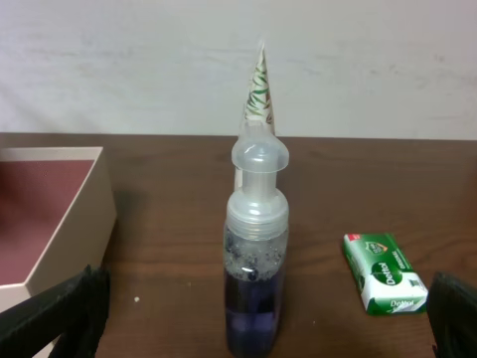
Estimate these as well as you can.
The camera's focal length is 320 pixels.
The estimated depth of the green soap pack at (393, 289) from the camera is 28.1 centimetres.
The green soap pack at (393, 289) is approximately 5.4 centimetres in width.
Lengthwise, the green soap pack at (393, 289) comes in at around 8.4 centimetres.
